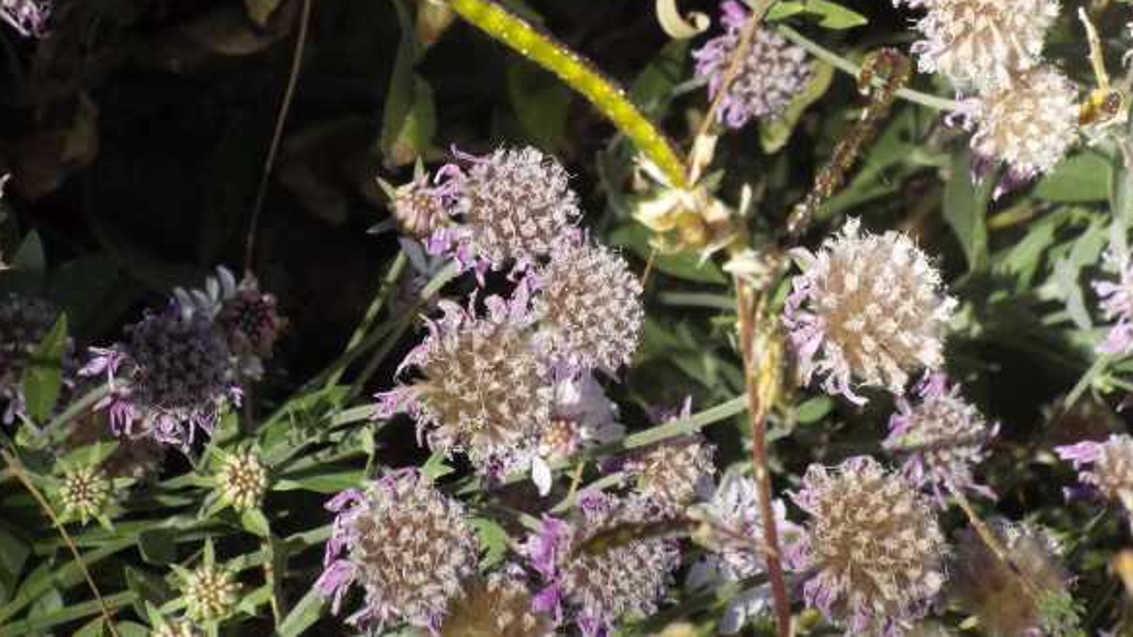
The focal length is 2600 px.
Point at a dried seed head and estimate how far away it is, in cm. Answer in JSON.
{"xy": [866, 312], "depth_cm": 39.7}
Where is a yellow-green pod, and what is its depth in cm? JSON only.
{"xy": [572, 76], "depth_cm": 34.4}
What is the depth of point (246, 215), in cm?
44.4
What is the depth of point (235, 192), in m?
0.44
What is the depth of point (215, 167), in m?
0.43
